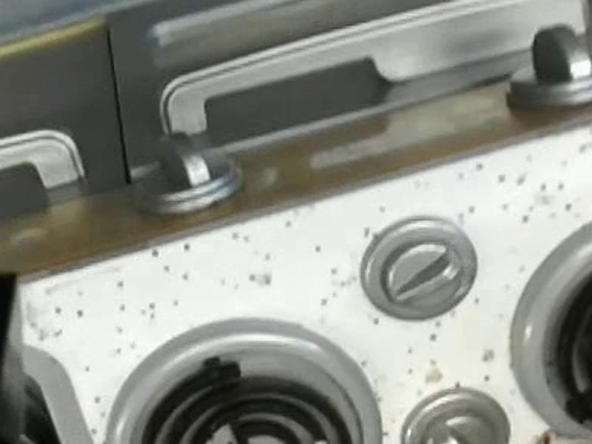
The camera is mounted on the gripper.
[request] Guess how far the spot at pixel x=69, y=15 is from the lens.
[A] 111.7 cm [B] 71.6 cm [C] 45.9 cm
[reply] [A]
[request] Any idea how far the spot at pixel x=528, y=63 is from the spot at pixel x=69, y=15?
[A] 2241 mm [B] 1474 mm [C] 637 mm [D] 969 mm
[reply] [C]
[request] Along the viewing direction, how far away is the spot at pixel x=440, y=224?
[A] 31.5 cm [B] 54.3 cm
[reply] [B]
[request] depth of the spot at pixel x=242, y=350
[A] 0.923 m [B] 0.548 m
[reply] [B]
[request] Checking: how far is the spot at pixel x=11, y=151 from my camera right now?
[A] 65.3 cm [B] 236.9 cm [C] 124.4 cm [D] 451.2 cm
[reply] [A]
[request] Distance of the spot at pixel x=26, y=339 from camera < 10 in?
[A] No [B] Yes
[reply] [A]
